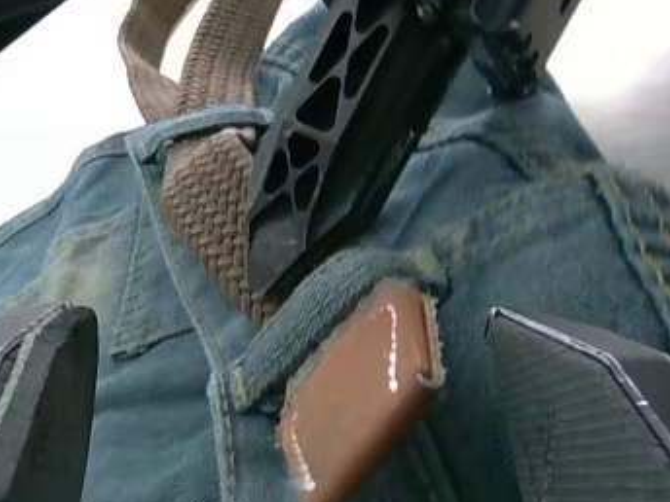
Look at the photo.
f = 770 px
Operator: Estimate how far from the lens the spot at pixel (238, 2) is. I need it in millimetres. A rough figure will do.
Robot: ~379 millimetres.
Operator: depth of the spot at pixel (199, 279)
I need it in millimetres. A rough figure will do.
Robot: ~234 millimetres.
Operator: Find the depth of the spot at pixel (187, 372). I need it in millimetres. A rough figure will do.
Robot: ~238 millimetres.
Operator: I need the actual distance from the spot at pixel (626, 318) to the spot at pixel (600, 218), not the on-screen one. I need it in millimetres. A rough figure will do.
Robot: ~26 millimetres.
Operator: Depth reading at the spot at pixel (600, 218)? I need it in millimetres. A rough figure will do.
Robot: ~168 millimetres.
